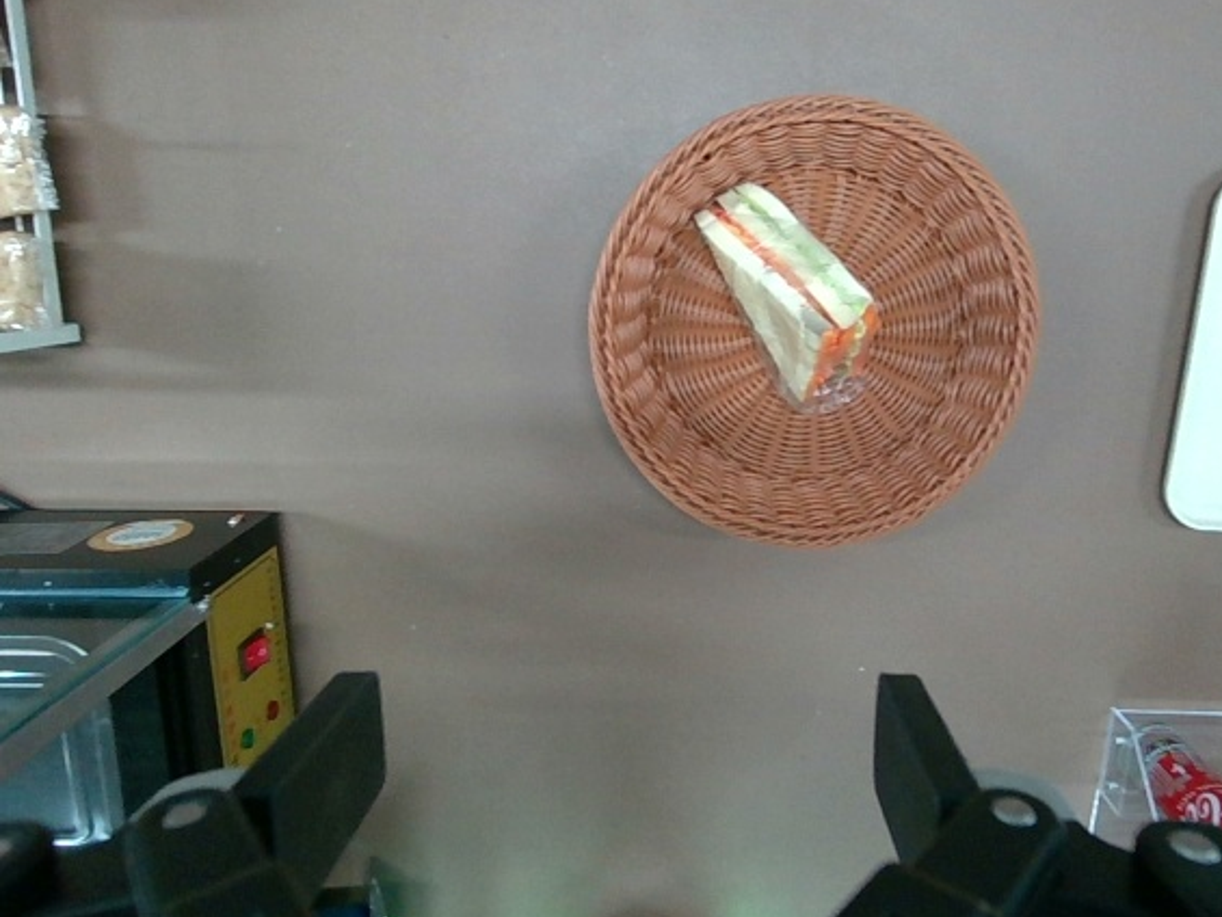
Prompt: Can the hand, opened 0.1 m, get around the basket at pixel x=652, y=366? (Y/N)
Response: N

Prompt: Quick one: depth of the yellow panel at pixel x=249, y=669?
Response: 0.58 m

